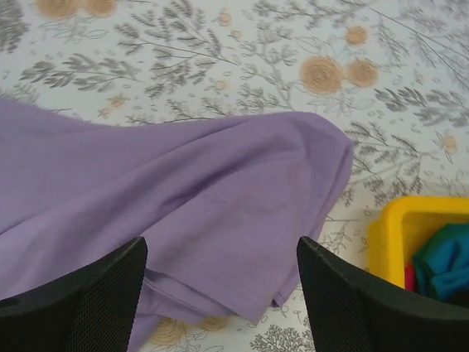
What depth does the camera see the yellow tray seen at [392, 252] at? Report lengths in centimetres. 23 cm.
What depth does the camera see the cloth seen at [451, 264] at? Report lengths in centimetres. 25 cm.
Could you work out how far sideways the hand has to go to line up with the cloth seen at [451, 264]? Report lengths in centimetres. Right by 18 cm.
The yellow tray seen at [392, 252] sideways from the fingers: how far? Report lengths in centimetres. Right by 12 cm.
